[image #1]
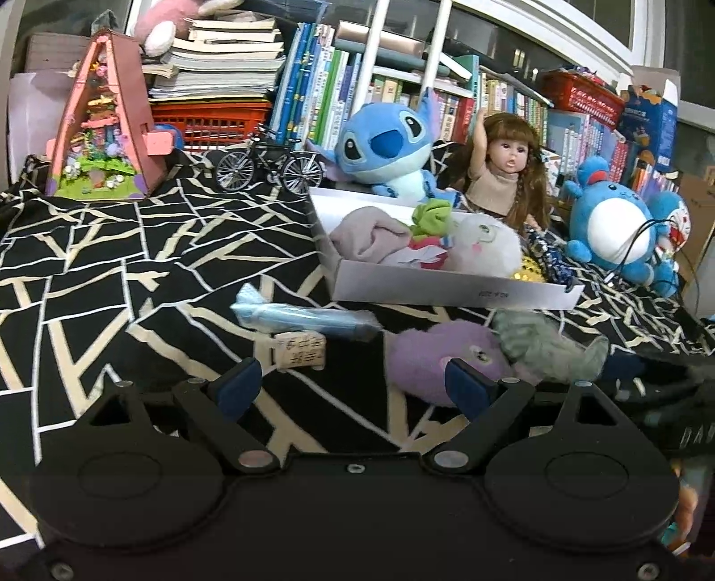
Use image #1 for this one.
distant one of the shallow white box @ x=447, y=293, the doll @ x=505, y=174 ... the doll
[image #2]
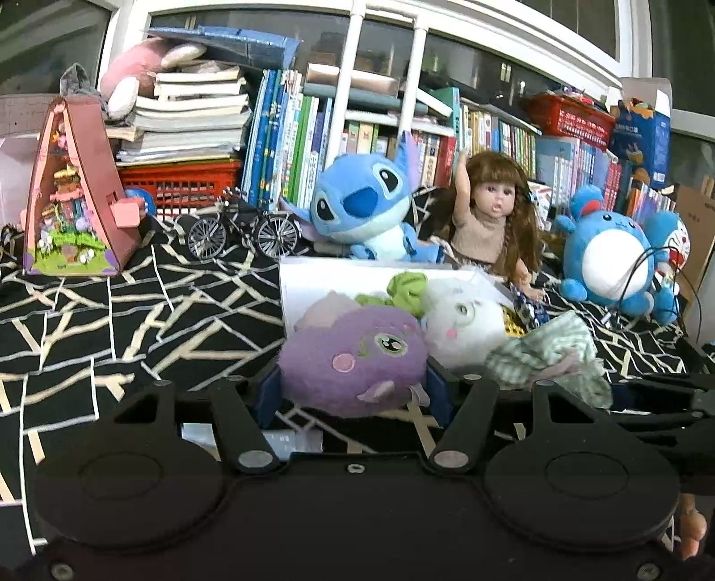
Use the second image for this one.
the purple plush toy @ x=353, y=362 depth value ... 5.1 in
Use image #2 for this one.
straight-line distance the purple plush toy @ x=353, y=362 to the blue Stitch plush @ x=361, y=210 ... 13.3 in
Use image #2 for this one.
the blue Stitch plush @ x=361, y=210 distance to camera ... 17.4 in
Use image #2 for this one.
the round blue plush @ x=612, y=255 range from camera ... 18.7 in
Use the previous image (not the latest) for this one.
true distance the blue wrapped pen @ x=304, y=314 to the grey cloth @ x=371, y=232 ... 4.2 in
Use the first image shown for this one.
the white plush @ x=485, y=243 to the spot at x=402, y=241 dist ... 3.1 in
